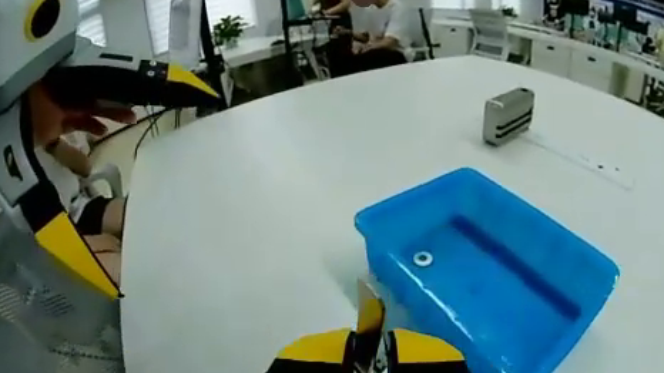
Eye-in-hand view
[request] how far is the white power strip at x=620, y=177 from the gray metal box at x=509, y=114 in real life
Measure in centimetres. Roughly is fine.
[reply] 20 cm
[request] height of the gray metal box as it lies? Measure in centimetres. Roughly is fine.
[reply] 7 cm
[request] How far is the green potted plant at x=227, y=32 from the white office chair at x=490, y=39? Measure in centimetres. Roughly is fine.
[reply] 257 cm
